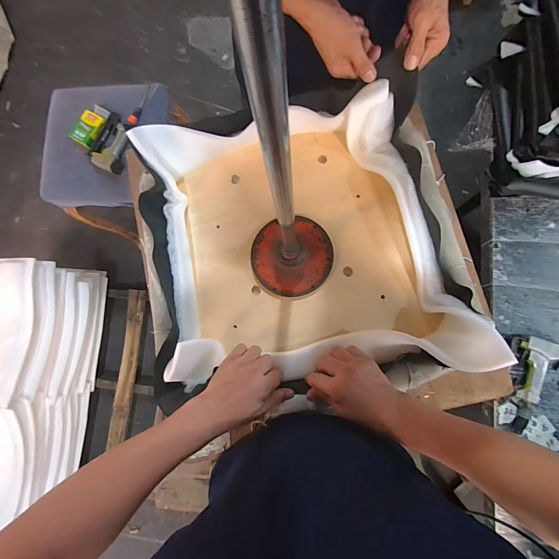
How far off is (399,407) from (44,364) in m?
1.51

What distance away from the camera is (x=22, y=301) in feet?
4.17

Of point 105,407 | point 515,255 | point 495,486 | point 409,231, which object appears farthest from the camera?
point 105,407

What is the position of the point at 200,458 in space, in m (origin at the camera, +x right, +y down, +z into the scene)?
(-0.148, 0.334, 0.555)

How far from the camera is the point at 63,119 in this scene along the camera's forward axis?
1046mm

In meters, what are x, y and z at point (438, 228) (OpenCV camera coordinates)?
(0.267, -0.085, 0.498)

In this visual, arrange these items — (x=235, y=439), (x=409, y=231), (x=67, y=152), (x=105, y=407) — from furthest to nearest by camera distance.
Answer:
(x=105, y=407)
(x=67, y=152)
(x=235, y=439)
(x=409, y=231)

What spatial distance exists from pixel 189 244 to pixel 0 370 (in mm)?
1251

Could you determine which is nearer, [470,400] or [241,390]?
[241,390]

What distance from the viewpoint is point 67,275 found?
1393 mm

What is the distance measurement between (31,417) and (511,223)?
1908 mm

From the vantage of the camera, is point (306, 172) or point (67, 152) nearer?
point (306, 172)

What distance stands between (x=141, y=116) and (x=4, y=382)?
118.2cm

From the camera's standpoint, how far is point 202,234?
1.866 feet

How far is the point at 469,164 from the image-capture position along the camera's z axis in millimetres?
1547

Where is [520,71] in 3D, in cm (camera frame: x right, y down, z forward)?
(65.4, -56.4, 80.4)

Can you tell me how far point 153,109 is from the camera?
103.7 centimetres

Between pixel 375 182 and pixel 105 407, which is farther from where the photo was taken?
pixel 105 407

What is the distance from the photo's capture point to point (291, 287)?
0.53 meters

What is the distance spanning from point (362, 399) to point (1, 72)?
113.32 inches

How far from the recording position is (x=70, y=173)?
3.436 ft

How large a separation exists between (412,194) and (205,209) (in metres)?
0.38

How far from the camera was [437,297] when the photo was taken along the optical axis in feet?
1.64
